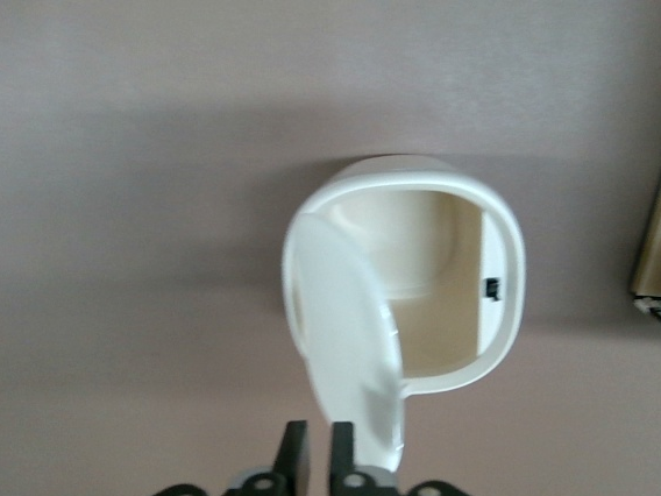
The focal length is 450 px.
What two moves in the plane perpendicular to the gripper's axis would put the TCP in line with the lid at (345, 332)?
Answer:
You'd move 0.7 centimetres to the right and 2.5 centimetres up.
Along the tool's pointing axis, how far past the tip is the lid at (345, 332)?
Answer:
Looks like 4.5 centimetres.
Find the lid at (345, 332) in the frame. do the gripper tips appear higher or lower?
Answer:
The gripper tips are lower in the frame.
